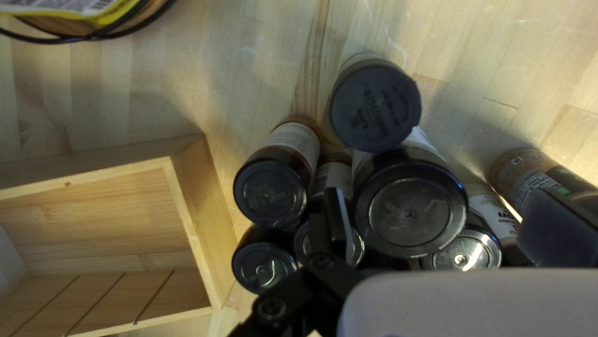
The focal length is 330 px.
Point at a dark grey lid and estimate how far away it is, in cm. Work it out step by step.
Location: (375, 107)
Endpoints: (344, 142), (404, 73)
Size in the image = sqrt((404 - 344)^2 + (142 - 73)^2) = 91 px
True size: about 4.1 cm
Distance = focal length * true size / size in the image = 330 * 4.1 / 91 = 14.9 cm
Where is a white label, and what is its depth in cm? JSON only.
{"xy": [493, 211], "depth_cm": 23.2}
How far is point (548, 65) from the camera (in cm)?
23.5
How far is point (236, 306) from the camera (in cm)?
37.2
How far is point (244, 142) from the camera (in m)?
0.29
